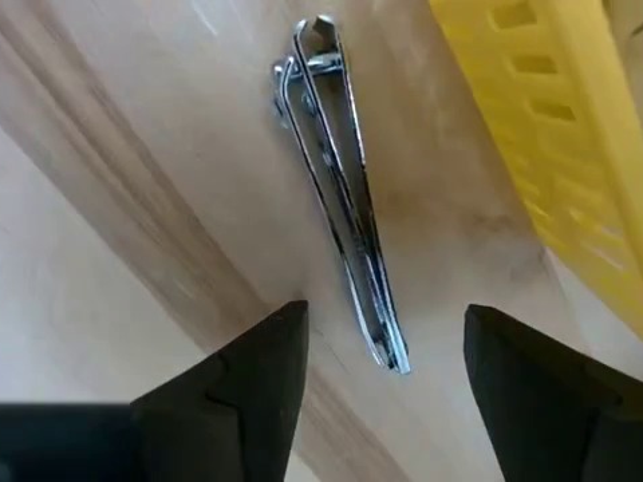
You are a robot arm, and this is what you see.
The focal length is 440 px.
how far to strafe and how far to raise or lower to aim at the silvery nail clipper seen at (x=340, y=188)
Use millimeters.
left 11; up 33
